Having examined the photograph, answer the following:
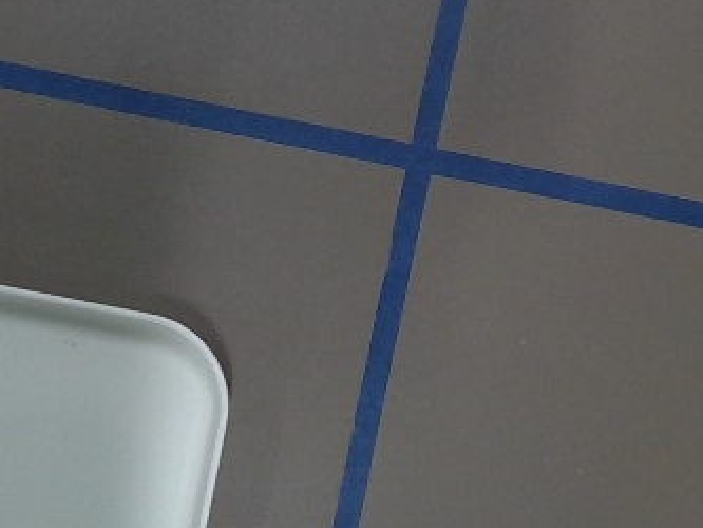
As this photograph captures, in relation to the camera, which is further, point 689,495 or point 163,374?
point 689,495

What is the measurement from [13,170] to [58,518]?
13.6 centimetres

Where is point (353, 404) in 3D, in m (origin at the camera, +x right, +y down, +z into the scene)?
(0.001, 0.055, 0.383)

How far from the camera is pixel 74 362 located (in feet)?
1.201

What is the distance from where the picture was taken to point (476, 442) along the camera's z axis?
0.389m

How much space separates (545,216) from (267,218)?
10.9 cm

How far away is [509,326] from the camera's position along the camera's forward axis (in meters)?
0.390

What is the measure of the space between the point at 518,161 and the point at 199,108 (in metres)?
0.126

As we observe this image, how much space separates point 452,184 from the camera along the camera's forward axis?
388 millimetres

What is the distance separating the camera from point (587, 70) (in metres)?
0.394

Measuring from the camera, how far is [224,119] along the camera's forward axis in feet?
1.235

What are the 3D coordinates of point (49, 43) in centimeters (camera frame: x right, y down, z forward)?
(-11.7, -8.6, 36.9)

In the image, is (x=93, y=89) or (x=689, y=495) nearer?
(x=93, y=89)

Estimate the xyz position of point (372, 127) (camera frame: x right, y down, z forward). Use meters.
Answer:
(0.008, -0.053, 0.384)

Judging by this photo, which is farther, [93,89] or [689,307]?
[689,307]

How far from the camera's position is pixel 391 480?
385mm

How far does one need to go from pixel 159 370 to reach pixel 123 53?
12.4 centimetres

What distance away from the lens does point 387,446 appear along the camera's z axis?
1.261 ft

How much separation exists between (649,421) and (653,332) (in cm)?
3.5

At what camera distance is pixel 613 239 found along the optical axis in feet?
1.296

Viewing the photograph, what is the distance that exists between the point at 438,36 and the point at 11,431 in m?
0.226
